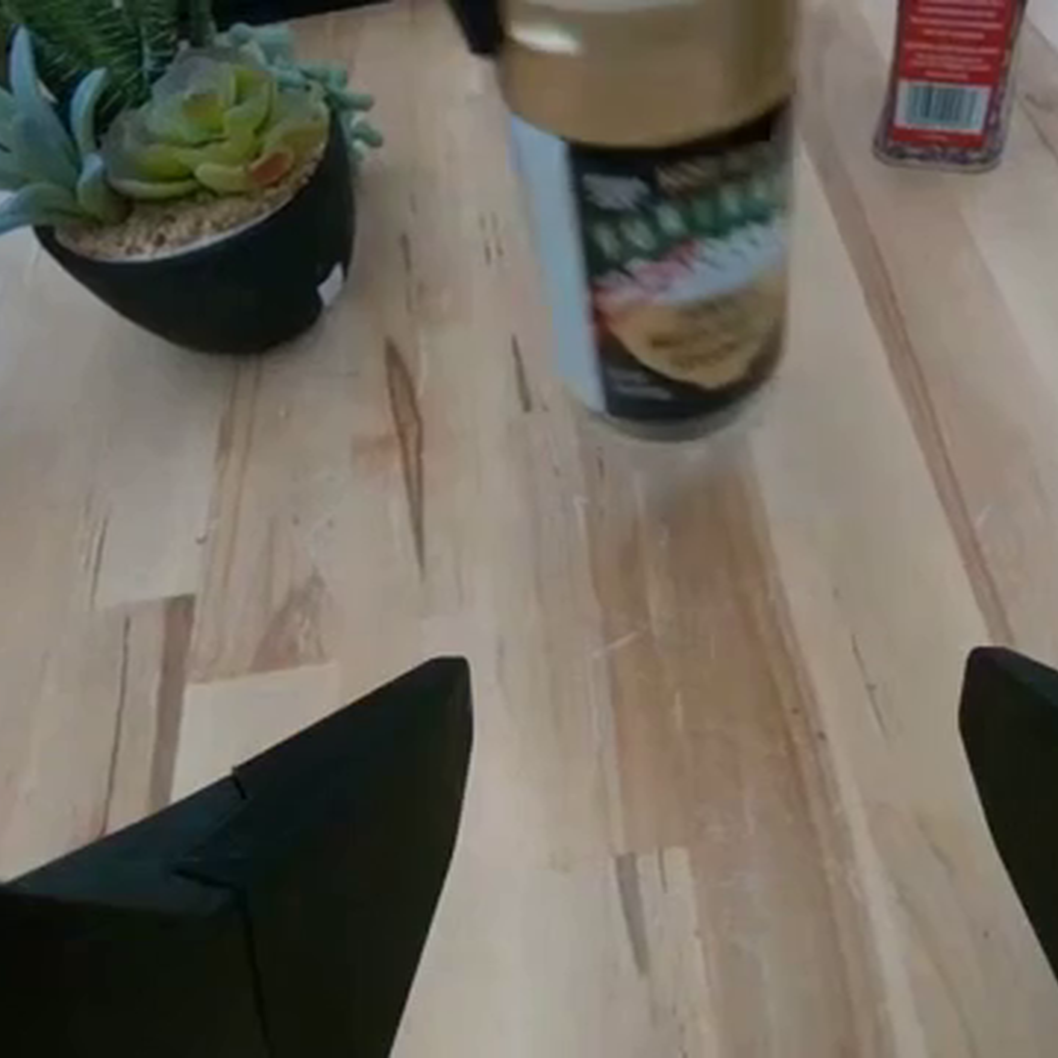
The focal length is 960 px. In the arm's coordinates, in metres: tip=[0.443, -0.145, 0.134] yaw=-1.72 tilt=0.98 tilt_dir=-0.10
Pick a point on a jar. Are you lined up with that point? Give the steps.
Jar: at (659, 207)
Spot straight below the gripper: (736, 967)
Error right in the picture: about -0.006 m
Error up in the picture: about 0.107 m
Picture right, in the arm's axes = (cos(yaw), sin(yaw)) = (cos(-1.72), sin(-1.72)) = (-0.149, -0.989)
Picture up, in the arm's axes = (-sin(yaw), cos(yaw)) = (0.989, -0.149)
Move = error right * picture right + error up * picture up = -0.006 * (-0.149, -0.989) + 0.107 * (0.989, -0.149) = (0.107, -0.010) m
New position = tip + move = (0.443, -0.145) + (0.107, -0.010) = (0.550, -0.155) m
Distance to move = sqrt(0.107^2 + (-0.010)^2) = 0.107 m
Lined up (within 0.02 m)? 0.107 >= 0.02, so no
